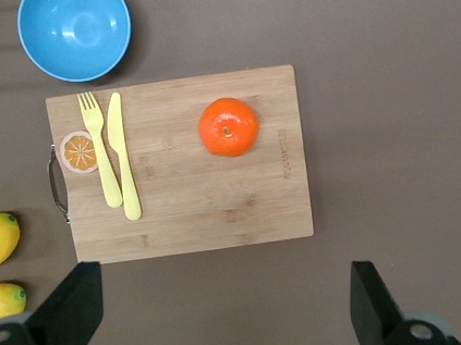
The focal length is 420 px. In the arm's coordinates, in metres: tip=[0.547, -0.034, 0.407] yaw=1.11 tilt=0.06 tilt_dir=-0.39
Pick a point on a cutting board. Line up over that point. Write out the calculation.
Cutting board: at (205, 201)
Where the gripper would land: (244, 119)
Gap right in the picture ≈ -0.057 m
Gap up in the picture ≈ -0.121 m
Picture right, in the arm's axes = (cos(yaw), sin(yaw)) = (cos(1.11), sin(1.11)) = (0.445, 0.896)
Picture up, in the arm's axes = (-sin(yaw), cos(yaw)) = (-0.896, 0.445)
Move = gap right × picture right + gap up × picture up = -0.057 × (0.445, 0.896) + (-0.121) × (-0.896, 0.445) = (0.083, -0.105) m
Target = tip + move = (0.547, -0.034) + (0.083, -0.105) = (0.630, -0.139) m
Length of the move = √(0.083² + (-0.105)²) = 0.134 m
Lined up before moving (within 0.02 m)? 0.134 ≥ 0.02, so no
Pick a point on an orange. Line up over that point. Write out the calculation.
Orange: at (227, 127)
Where the gripper would land: (244, 119)
Gap right in the picture ≈ -0.020 m
Gap up in the picture ≈ -0.009 m
Picture right, in the arm's axes = (cos(yaw), sin(yaw)) = (cos(1.11), sin(1.11)) = (0.445, 0.896)
Picture up, in the arm's axes = (-sin(yaw), cos(yaw)) = (-0.896, 0.445)
Move = gap right × picture right + gap up × picture up = -0.020 × (0.445, 0.896) + (-0.009) × (-0.896, 0.445) = (-0.001, -0.022) m
Target = tip + move = (0.547, -0.034) + (-0.001, -0.022) = (0.546, -0.056) m
Length of the move = √((-0.001)² + (-0.022)²) = 0.022 m
Lined up before moving (within 0.02 m)? 0.022 ≥ 0.02, so no
